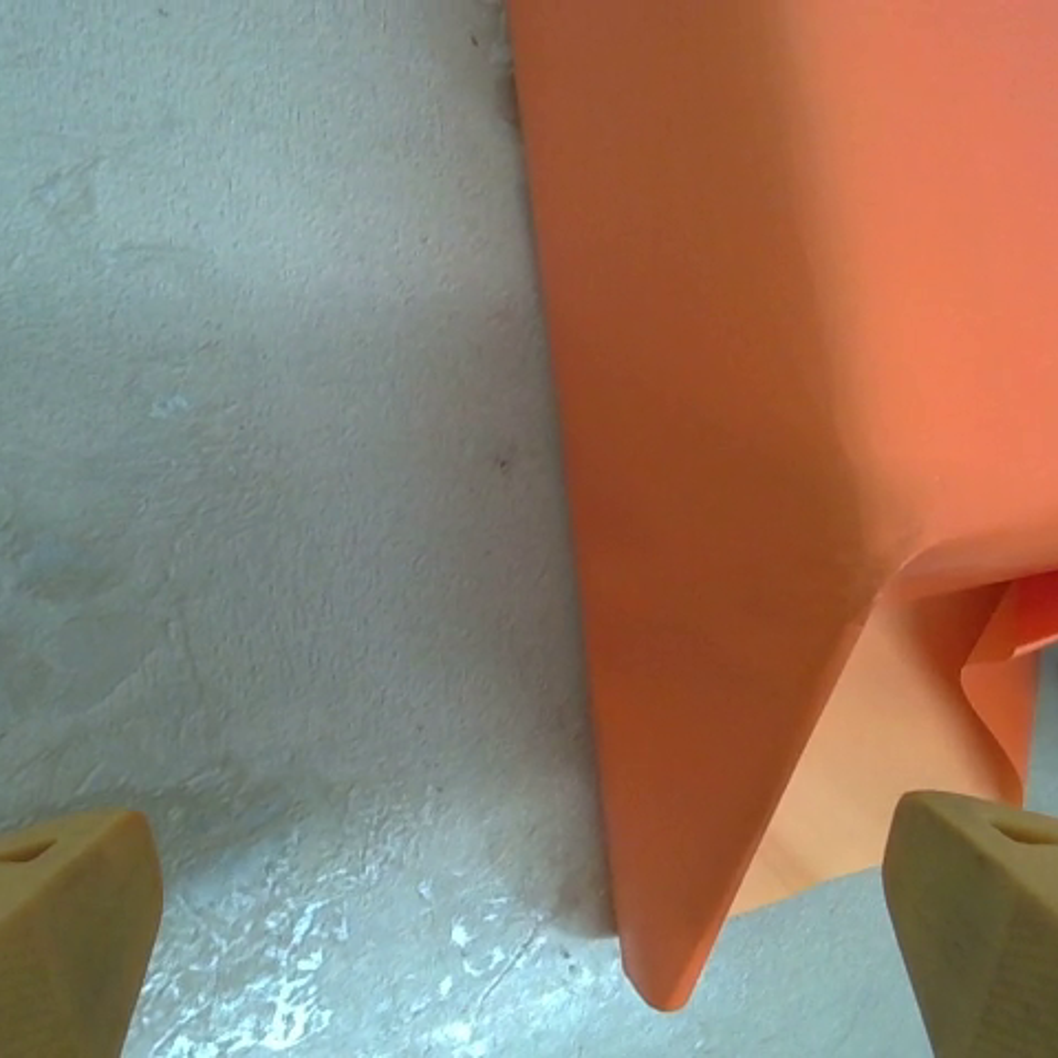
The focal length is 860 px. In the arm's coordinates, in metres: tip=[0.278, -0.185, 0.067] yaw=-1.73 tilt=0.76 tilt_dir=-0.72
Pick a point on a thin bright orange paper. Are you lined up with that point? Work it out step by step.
Thin bright orange paper: pixel (880, 258)
Spot straight below the gripper: (368, 781)
Offset right in the picture ≈ 0.033 m
Offset up in the picture ≈ 0.063 m
Picture right, in the arm's axes = (cos(yaw), sin(yaw)) = (cos(-1.73), sin(-1.73)) = (-0.159, -0.987)
Picture up, in the arm's axes = (-sin(yaw), cos(yaw)) = (0.987, -0.159)
Move = offset right * picture right + offset up * picture up = 0.033 * (-0.159, -0.987) + 0.063 * (0.987, -0.159) = (0.057, -0.043) m
New position = tip + move = (0.278, -0.185) + (0.057, -0.043) = (0.335, -0.228) m
Length of the move = sqrt(0.057^2 + (-0.043)^2) = 0.071 m
Lined up (within 0.02 m)? 0.071 >= 0.02, so no
